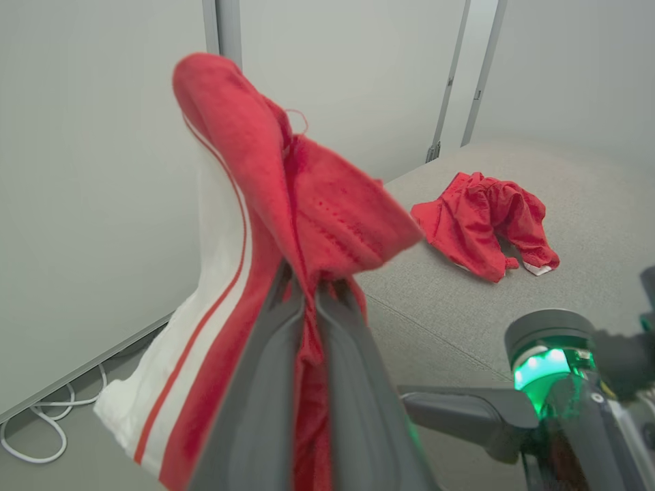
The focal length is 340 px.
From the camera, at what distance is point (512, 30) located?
1.143 meters

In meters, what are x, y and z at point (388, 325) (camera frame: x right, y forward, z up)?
(0.080, 0.440, -0.105)

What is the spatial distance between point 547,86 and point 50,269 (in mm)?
1497

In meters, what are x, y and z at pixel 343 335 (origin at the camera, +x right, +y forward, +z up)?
(0.004, 0.072, -0.019)

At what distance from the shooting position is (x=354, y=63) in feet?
2.921

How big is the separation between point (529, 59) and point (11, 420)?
5.715ft

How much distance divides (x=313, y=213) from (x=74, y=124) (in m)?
0.557

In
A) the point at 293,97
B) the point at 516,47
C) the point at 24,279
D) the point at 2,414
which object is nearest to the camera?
the point at 24,279

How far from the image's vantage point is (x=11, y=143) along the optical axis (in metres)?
0.418

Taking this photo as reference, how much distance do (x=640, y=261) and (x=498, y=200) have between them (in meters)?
0.281

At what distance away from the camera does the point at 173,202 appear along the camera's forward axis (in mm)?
649

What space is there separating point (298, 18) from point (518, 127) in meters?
0.964

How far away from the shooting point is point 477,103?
132.0 centimetres

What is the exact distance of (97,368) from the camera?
2.332 ft

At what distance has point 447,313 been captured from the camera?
1.384 ft

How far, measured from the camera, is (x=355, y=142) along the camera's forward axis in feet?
3.437

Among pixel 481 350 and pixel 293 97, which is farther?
pixel 293 97

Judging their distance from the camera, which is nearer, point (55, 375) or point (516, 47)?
point (55, 375)

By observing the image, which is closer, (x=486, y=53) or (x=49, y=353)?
(x=49, y=353)

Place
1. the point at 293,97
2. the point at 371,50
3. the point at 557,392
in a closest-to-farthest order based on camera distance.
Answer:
the point at 557,392
the point at 293,97
the point at 371,50

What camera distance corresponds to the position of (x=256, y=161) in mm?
88

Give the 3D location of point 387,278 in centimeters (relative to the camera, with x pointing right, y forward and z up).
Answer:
(8.4, 47.2, -4.6)

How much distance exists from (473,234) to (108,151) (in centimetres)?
57.6
